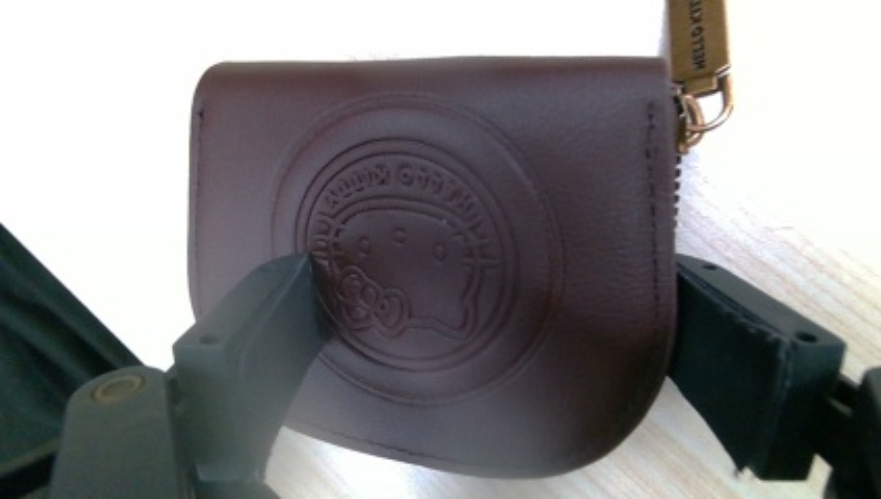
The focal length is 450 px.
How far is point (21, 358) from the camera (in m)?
0.22
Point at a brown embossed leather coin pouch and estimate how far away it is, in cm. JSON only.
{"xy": [464, 177], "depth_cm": 8.4}
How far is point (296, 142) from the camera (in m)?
0.09
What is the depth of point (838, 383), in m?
0.06
